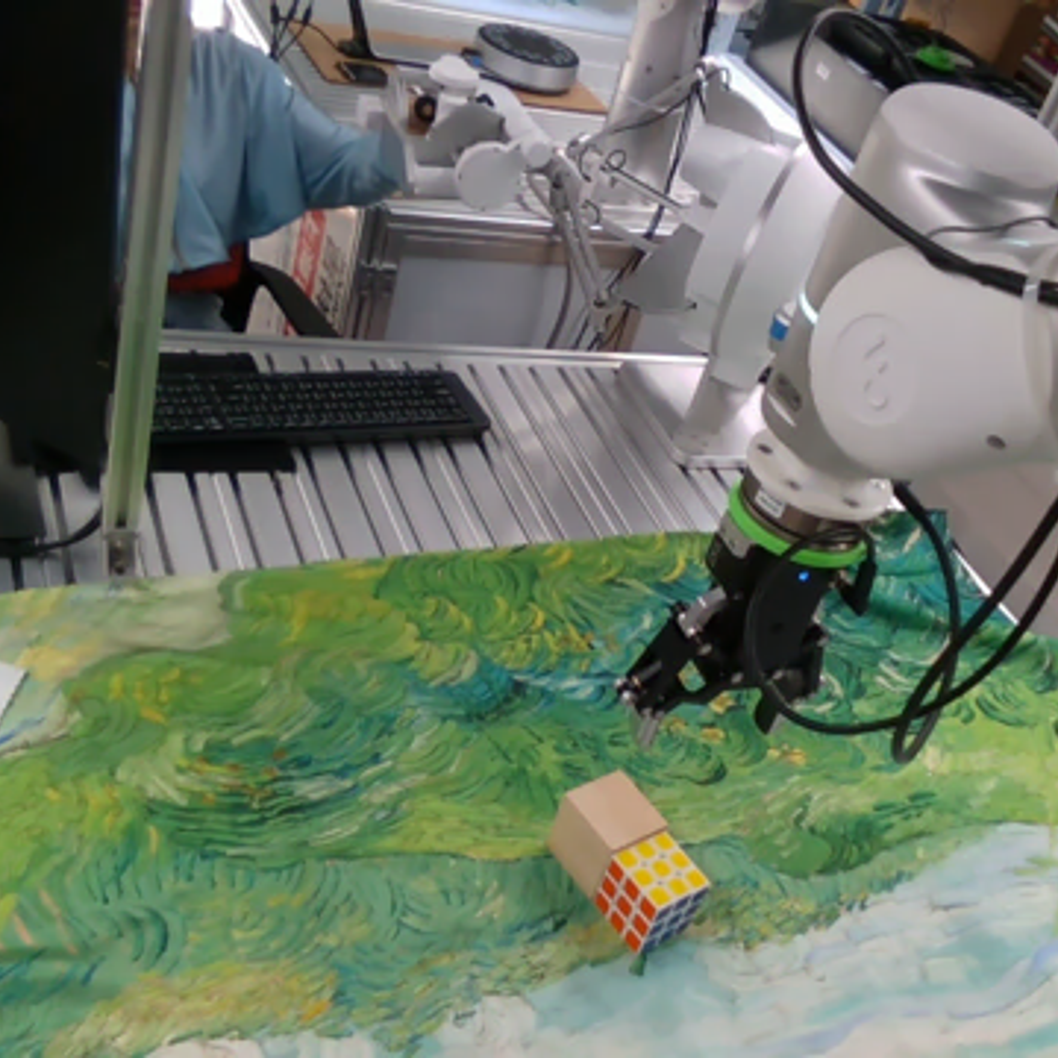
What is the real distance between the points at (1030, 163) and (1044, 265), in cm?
14.9
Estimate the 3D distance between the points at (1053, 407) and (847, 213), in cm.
23.4
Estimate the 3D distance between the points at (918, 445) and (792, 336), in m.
0.214
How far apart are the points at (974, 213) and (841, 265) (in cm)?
9.7
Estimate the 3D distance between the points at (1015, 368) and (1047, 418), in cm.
2.2
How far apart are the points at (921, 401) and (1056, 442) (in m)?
0.056
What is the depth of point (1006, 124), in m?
0.628
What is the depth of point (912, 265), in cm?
54.0
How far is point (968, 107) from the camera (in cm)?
62.9
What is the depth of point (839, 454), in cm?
73.7
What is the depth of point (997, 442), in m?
0.526
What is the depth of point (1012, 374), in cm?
50.7
